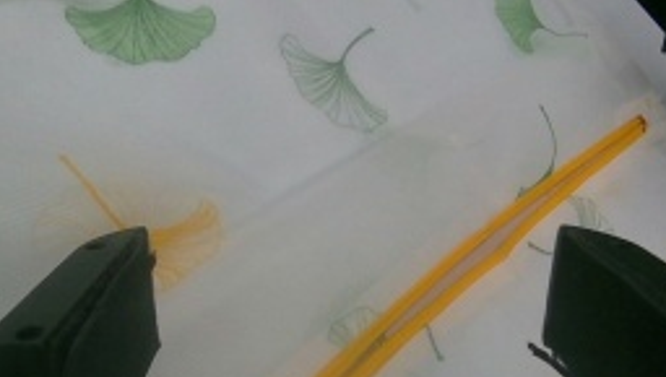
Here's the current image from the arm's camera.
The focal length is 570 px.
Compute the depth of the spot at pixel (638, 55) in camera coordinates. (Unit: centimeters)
38.4 centimeters

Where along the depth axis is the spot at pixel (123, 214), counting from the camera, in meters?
0.171 meters

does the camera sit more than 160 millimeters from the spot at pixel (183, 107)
Yes

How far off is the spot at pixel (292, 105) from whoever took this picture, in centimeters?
22.4 centimeters

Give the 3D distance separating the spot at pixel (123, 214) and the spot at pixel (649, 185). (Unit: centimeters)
28.5 centimeters

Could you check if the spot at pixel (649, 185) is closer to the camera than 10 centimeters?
No

